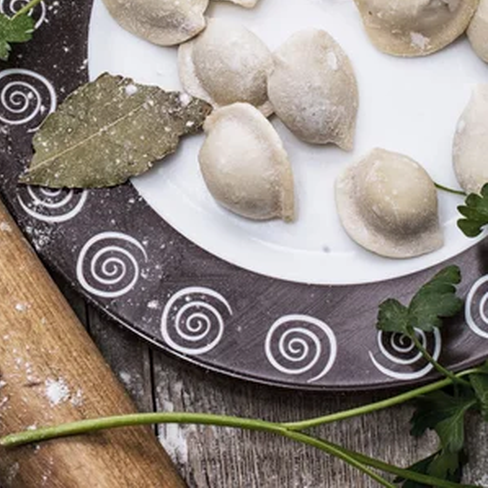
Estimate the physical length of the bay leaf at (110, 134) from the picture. ~6.9 cm
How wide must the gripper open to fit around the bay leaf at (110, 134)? ~3.6 cm
